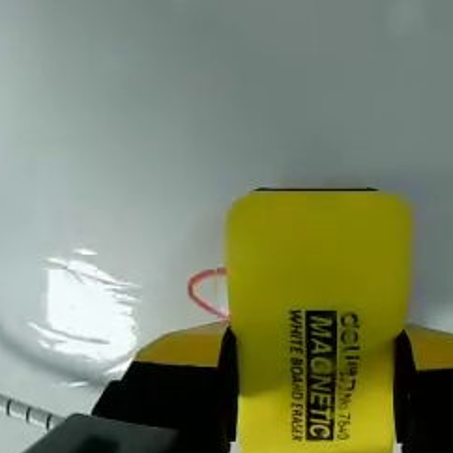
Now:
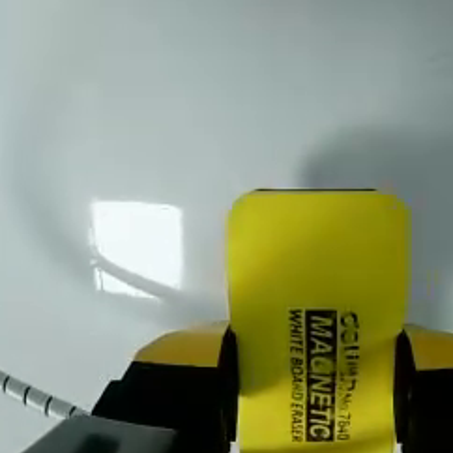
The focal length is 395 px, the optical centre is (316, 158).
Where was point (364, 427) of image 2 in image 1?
moved
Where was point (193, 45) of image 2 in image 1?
[19, 333]
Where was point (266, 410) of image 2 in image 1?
moved
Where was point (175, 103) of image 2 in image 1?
[14, 377]
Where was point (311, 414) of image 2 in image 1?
moved
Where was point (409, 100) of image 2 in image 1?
hidden
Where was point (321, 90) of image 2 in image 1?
hidden
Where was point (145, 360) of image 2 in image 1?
on the gripper
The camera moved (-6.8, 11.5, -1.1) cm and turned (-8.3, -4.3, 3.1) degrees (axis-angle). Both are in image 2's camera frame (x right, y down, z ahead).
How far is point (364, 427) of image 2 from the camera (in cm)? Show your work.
Same point in image 1: it moved, so can't triangulate
Depth ≈ 8.8 cm
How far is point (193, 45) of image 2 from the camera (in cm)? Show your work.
Same point in image 1: (19, 333)
Lens distortion: too large to triangulate
Depth ≈ 15.9 cm
